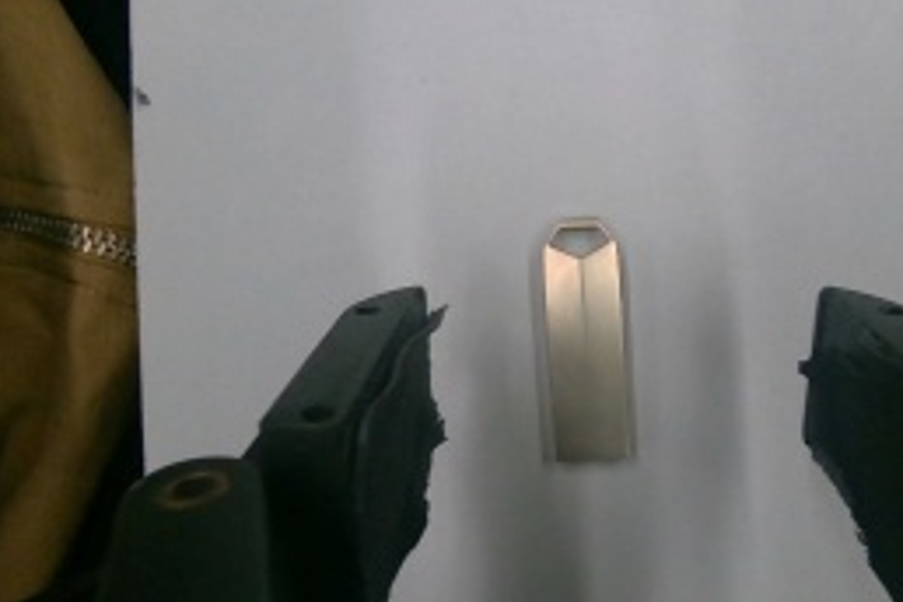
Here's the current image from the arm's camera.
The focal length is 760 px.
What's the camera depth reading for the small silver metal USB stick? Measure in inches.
4.8

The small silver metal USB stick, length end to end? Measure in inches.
1.5

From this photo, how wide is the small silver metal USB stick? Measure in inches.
0.6

